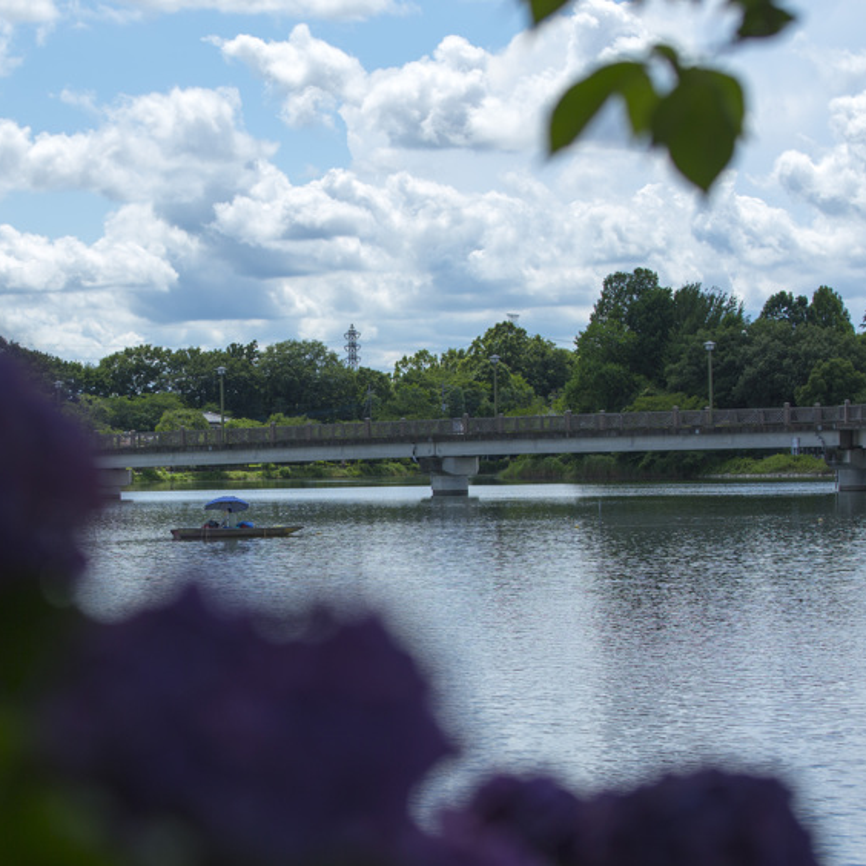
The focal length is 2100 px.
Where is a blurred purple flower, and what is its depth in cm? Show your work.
Pixel: (252, 731)
Opposite edges: (57, 697), (432, 766)
Size in the image = sqrt((432 - 57)^2 + (766 - 697)^2) = 381 px
Real size ≈ 15.0 cm
Depth = focal length * real size / size in the image = 2100 * 15.0 / 381 = 82.7 cm
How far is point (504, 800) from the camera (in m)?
0.84
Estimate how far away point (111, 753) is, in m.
0.83
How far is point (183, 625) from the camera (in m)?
0.83
